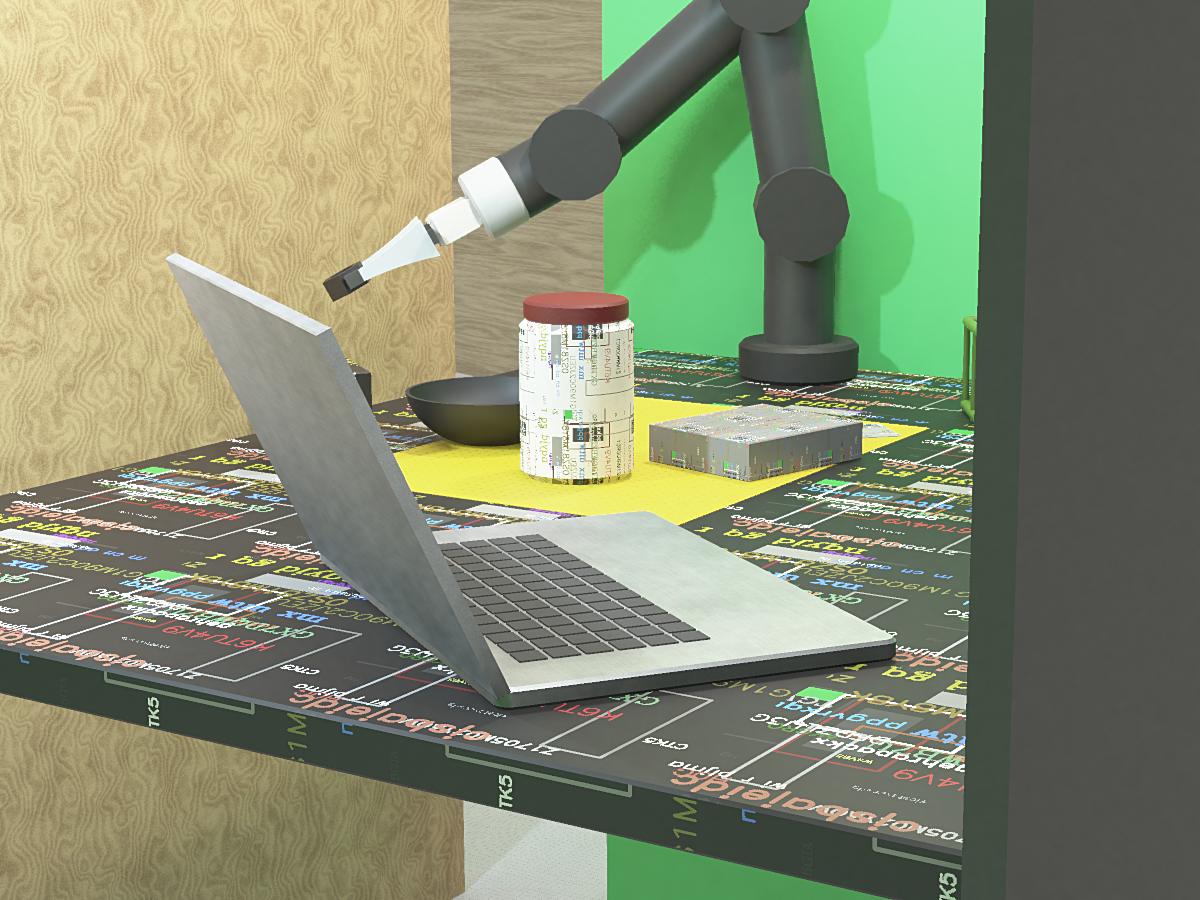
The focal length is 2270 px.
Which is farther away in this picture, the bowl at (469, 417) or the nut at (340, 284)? the nut
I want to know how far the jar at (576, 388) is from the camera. 1.66 m
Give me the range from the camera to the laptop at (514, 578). 1.36 m
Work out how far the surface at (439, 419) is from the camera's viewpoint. 1.80 m
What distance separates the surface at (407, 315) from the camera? 2.39 m
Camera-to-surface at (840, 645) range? 1.22 m
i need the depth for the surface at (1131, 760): 1.06 m
